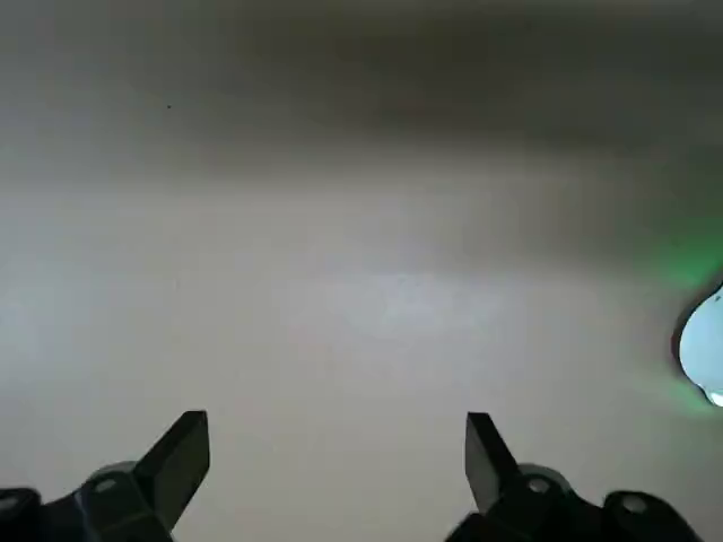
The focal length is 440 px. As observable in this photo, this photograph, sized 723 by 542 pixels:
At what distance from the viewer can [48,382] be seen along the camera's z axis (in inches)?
19.36

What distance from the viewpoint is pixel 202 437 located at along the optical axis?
139 mm

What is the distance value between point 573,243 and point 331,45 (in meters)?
0.37

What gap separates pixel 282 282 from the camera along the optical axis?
506 mm

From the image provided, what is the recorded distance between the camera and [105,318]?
0.49 metres

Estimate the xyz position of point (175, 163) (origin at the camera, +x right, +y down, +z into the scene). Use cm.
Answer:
(-20.0, -12.2, 46.5)

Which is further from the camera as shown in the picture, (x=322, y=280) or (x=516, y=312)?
(x=516, y=312)

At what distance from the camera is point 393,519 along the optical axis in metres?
0.59

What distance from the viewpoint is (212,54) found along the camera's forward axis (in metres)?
0.45

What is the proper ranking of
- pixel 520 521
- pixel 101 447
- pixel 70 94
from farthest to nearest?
pixel 101 447
pixel 70 94
pixel 520 521

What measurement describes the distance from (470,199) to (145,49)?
0.38 m

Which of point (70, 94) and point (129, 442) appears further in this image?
point (129, 442)

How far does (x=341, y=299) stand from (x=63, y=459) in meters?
0.38

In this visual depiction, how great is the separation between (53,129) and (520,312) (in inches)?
22.07

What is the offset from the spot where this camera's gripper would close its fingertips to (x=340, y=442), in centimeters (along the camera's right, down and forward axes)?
(-2.1, 15.9, 40.0)

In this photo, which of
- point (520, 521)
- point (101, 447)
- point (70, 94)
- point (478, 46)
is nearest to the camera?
point (520, 521)

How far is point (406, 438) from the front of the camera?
567 mm

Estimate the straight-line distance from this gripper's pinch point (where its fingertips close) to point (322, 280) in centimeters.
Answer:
36.1

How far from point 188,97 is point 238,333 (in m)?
0.26

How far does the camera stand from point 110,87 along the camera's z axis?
44.2 cm

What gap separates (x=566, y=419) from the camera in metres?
0.59

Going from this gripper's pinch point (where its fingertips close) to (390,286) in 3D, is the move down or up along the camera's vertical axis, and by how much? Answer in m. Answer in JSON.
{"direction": "up", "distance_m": 0.040}

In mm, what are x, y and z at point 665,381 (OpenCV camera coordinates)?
(420, 144, 603)

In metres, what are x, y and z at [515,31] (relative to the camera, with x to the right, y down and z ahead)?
(0.170, -0.275, 0.484)

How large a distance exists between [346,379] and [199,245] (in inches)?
9.23

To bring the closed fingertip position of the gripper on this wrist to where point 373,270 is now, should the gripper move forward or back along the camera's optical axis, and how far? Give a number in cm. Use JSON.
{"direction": "forward", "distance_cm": 36.1}
